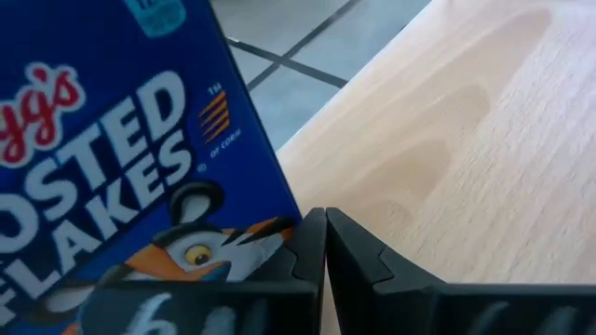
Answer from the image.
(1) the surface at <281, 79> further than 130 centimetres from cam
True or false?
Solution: True
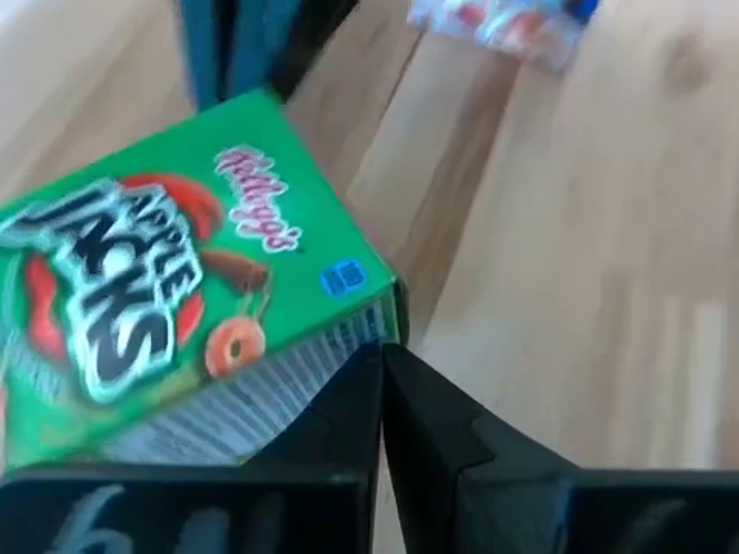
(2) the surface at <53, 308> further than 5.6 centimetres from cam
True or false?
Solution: True
